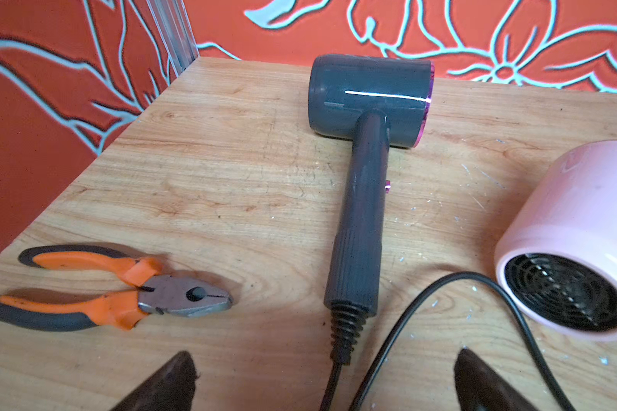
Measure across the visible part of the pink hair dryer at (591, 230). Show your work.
True size ≈ 12.2 cm
Edges: (591, 143), (591, 339)
Size in pixels = 339 - 143 = 196 px
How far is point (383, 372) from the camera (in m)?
0.154
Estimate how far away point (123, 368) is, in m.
0.153
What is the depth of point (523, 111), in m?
0.319
